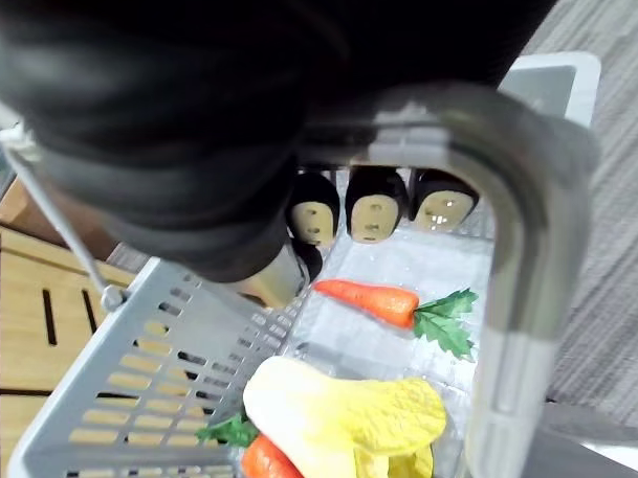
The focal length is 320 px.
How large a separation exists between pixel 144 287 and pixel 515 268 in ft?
0.80

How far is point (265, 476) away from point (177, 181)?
0.28 m

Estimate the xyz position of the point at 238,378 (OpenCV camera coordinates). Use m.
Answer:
(-0.079, 0.137, 0.306)

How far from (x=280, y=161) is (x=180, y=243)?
2.7 cm

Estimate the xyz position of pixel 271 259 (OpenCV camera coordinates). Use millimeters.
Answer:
(-13, 6, 86)

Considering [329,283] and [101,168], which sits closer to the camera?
[101,168]

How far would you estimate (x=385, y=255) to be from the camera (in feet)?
1.20

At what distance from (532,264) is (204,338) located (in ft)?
0.88

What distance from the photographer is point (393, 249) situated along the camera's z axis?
1.198 ft

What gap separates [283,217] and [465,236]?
0.30 meters

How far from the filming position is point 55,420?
0.648 ft

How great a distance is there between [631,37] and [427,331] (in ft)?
3.06

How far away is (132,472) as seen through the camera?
227mm

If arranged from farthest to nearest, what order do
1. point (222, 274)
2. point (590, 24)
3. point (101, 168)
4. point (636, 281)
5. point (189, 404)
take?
point (590, 24), point (636, 281), point (189, 404), point (222, 274), point (101, 168)

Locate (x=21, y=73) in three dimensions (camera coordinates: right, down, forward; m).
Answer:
(-0.041, -0.023, 0.043)

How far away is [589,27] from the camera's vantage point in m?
0.80

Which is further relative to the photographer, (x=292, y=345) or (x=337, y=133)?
(x=292, y=345)

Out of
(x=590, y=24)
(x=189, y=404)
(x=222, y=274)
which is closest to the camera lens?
(x=222, y=274)

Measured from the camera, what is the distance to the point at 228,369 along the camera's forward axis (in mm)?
298

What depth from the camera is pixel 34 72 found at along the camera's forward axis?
0.04 m

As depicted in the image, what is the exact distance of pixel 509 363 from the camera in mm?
77

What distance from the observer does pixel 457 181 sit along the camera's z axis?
84mm

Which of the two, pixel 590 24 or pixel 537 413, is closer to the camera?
pixel 537 413
